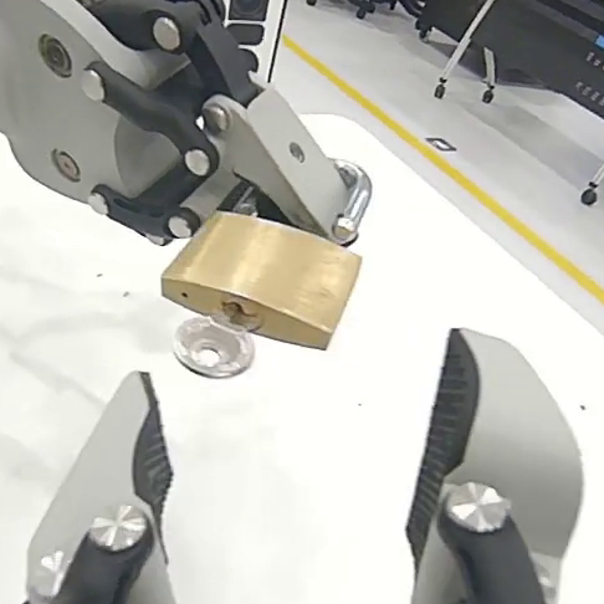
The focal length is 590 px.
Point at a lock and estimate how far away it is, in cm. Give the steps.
Location: (279, 281)
Edges: (185, 246), (344, 306)
Apparent size = √((344 − 185)² + (306 − 246)²) = 170 px
Physical size ≈ 4.7 cm
Depth = focal length × physical size ÷ apparent size = 590 × 4.7 ÷ 170 = 16.3 cm
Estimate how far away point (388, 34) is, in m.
3.873
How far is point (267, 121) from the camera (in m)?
0.169
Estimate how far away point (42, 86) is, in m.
0.176
